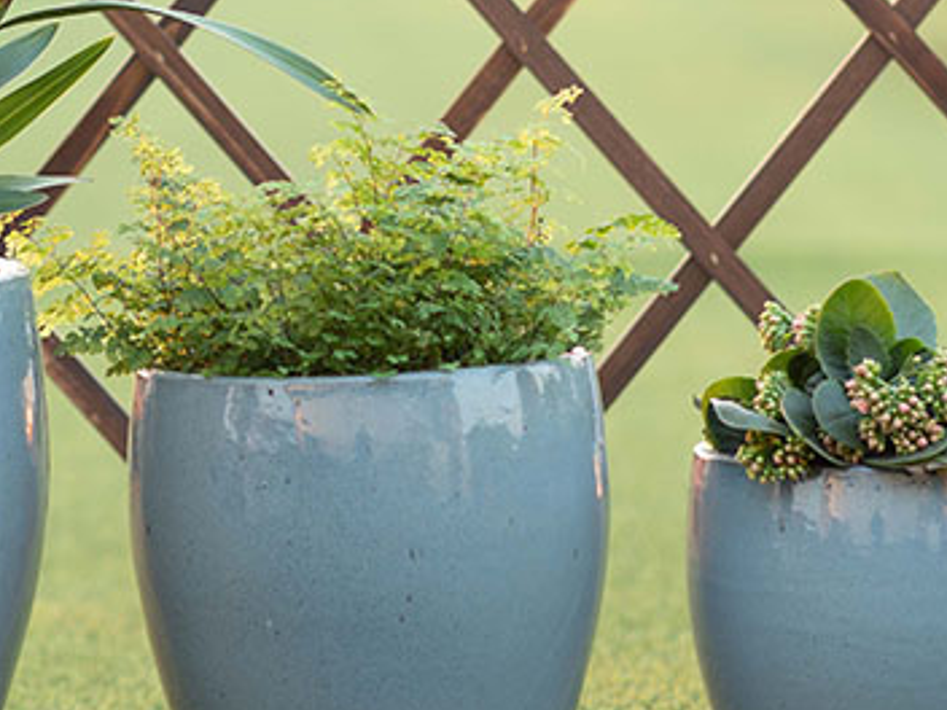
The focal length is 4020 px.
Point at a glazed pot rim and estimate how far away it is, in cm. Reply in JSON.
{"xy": [369, 385], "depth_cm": 241.7}
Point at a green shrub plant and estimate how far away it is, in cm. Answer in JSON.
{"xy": [343, 264], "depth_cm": 245.9}
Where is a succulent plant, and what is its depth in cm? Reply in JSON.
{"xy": [875, 391], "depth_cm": 244.3}
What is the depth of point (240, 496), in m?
2.430
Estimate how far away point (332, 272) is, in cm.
245.6
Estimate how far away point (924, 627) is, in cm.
243.2
